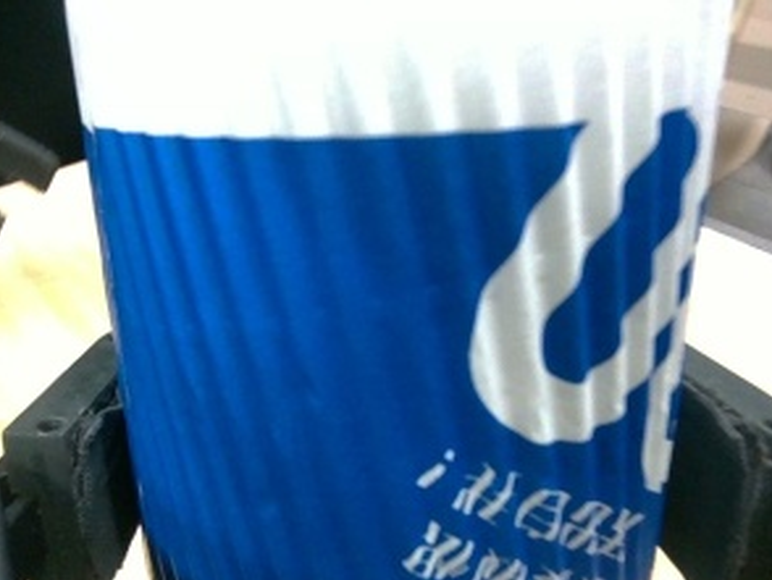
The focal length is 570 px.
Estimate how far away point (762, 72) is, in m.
1.206
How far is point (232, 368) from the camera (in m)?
0.051
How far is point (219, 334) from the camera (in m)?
0.051
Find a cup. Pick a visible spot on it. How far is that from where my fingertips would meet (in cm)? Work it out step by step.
Where the fingertips would meet: at (377, 347), depth ≈ 11.2 cm
Cup: at (368, 326), depth ≈ 4.7 cm
Forward = object depth - fingertip depth = 4.7 - 11.2 = -6.5 cm
Right of the fingertips ≈ -0.6 cm
Down from the fingertips ≈ -0.6 cm
Total distance = √(forward² + right² + down²) = √((-6.5)² + (-0.6)² + (-0.6)²) = 6.6 cm
